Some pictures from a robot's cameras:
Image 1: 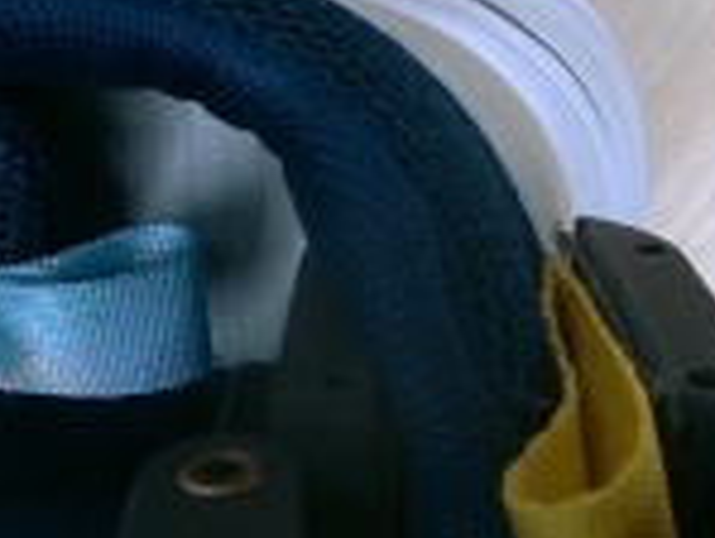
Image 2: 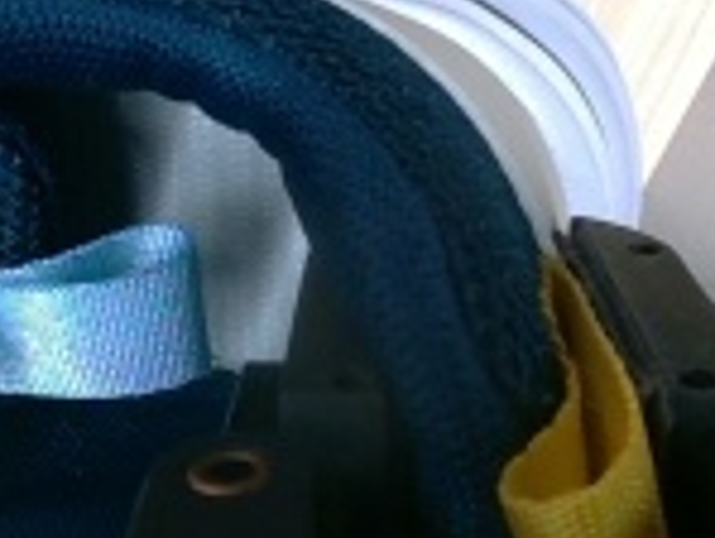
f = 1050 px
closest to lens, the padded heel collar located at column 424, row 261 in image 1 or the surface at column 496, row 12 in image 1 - The padded heel collar located at column 424, row 261 in image 1.
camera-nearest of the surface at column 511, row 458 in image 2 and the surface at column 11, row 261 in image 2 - The surface at column 511, row 458 in image 2.
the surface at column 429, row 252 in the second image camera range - 8.4 cm.
